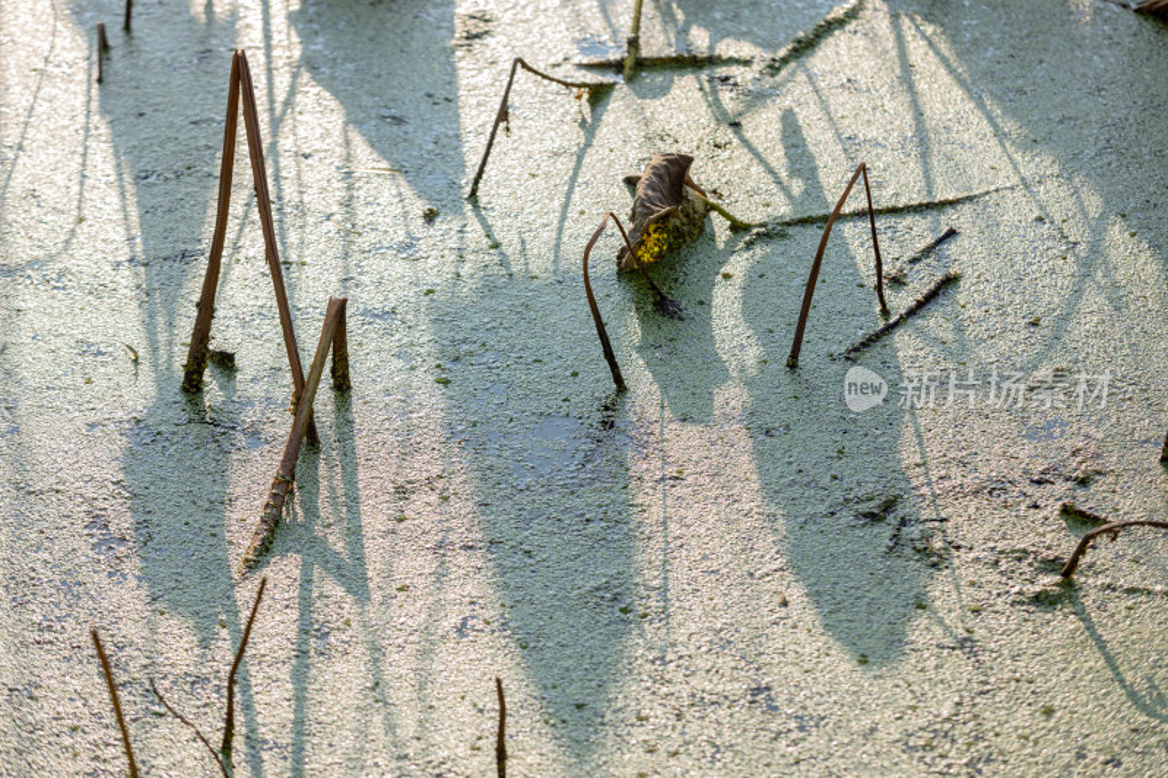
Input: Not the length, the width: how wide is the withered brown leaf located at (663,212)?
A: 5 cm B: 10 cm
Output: B
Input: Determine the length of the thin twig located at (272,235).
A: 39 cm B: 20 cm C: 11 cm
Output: A
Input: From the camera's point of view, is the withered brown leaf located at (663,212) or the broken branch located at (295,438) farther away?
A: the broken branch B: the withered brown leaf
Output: B
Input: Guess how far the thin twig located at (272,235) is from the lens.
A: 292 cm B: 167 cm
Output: B
